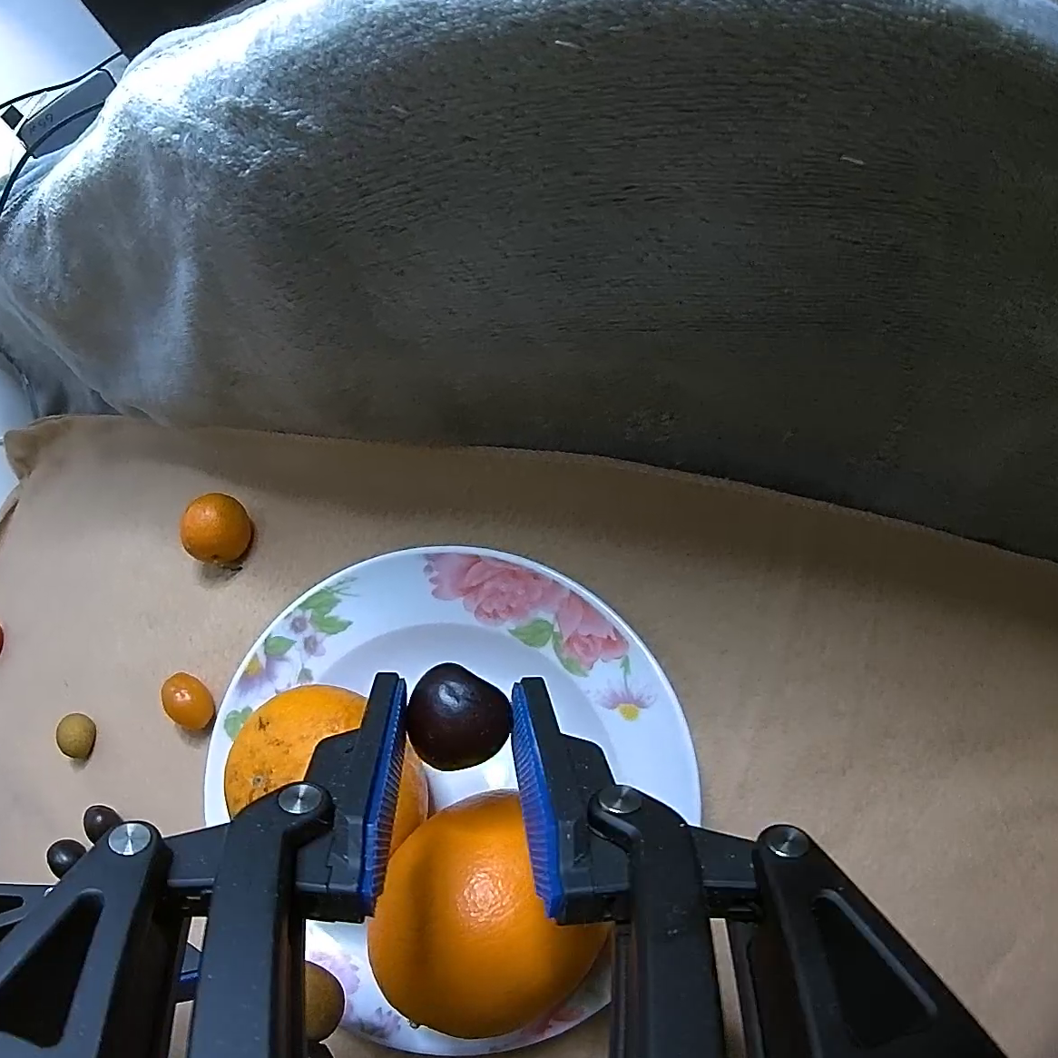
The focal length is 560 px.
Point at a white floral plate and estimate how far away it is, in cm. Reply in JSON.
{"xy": [502, 614], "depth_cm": 18.7}
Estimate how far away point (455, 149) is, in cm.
9.6
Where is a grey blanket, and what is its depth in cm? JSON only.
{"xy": [849, 242], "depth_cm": 7.9}
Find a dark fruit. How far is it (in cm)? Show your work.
Position in the image: (456, 725)
Endpoints: (412, 695), (499, 748)
Size in pixels = √((499 - 412)² + (748 - 695)²) = 102 px
True size ≈ 2.2 cm
Depth = focal length · true size / size in pixels = 560 · 2.2 / 102 = 12.1 cm
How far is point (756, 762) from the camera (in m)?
0.152
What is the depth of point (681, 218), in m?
0.094
